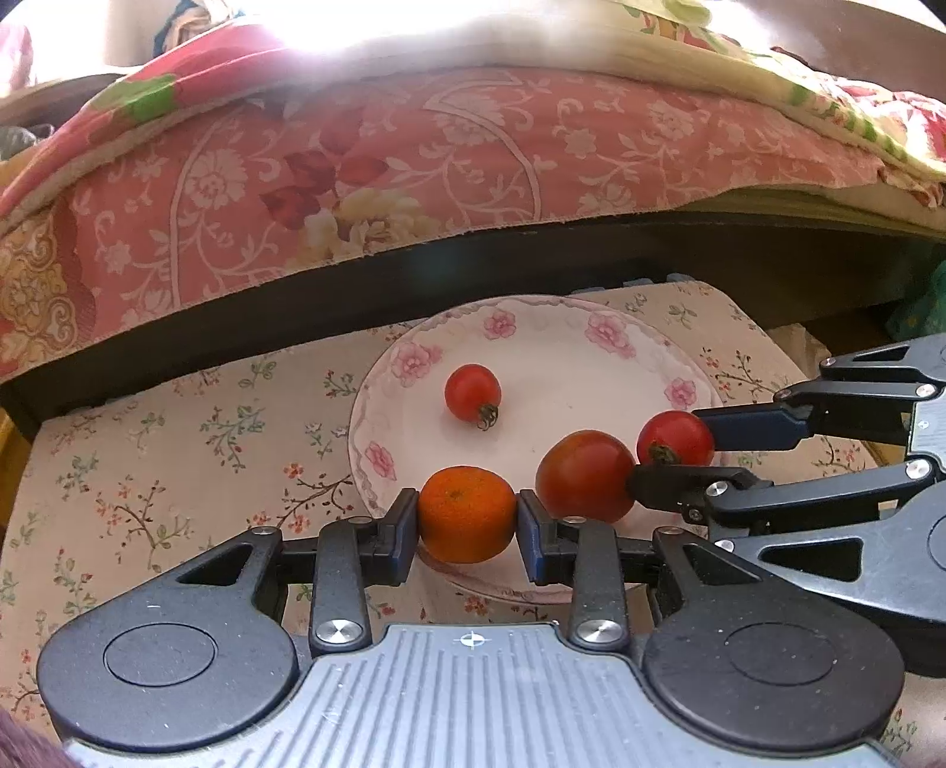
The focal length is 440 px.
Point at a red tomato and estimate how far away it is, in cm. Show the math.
Pixel: (583, 475)
Edge pixels: (537, 470), (627, 478)
Size in pixels = √((627 - 537)² + (478 - 470)²) = 90 px
Actual size ≈ 3.6 cm
Depth = focal length × actual size / size in pixels = 440 × 3.6 / 90 = 17.6 cm
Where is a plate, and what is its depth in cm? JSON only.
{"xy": [573, 364], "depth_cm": 25.3}
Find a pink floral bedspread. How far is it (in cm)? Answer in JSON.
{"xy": [264, 188], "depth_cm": 22.4}
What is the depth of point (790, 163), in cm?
30.2
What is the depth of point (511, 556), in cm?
17.3
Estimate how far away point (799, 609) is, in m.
0.05
